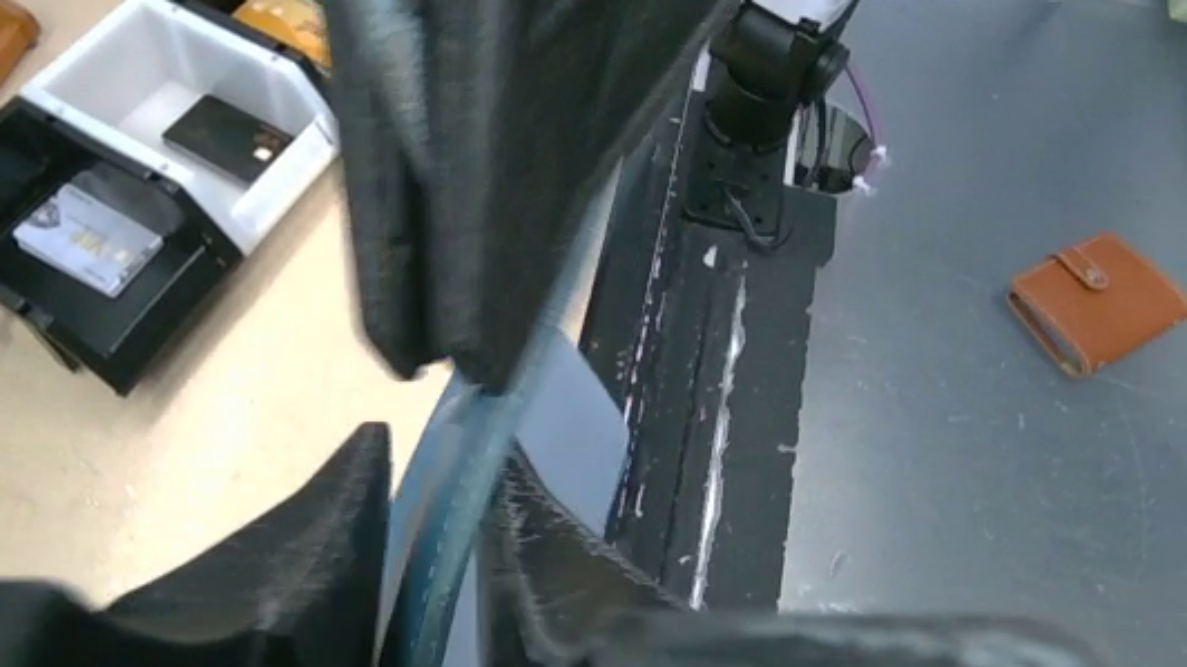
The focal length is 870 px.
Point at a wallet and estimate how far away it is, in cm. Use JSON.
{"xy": [1094, 300], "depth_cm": 59.4}
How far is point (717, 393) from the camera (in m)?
0.571
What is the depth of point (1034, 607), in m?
0.511
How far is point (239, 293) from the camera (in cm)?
59.6
